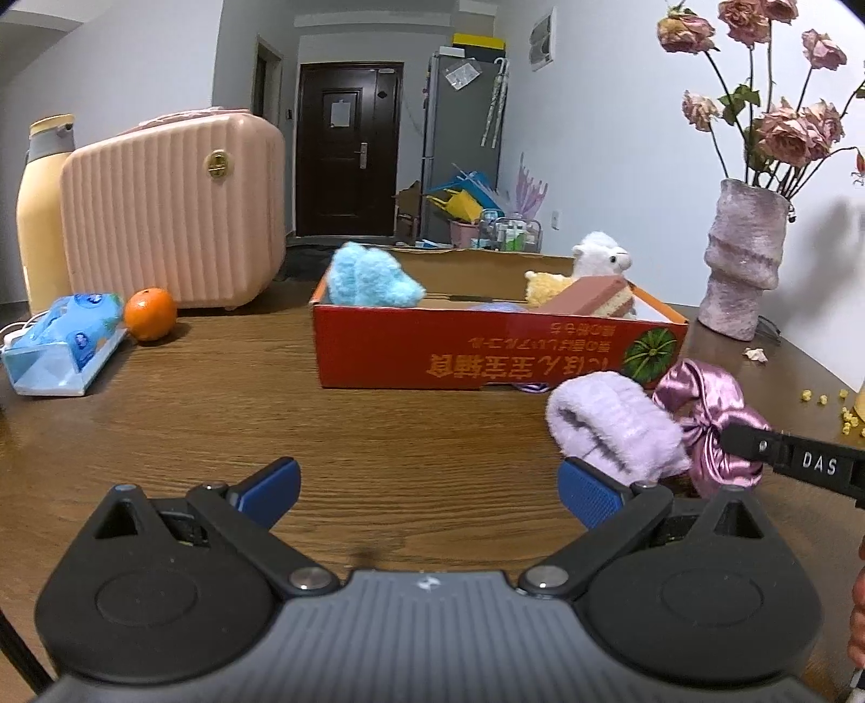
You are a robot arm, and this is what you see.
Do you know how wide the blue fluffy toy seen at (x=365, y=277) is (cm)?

4.2cm

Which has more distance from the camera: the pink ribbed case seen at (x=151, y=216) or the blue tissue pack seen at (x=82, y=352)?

the pink ribbed case

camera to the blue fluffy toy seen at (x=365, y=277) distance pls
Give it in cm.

28.6cm

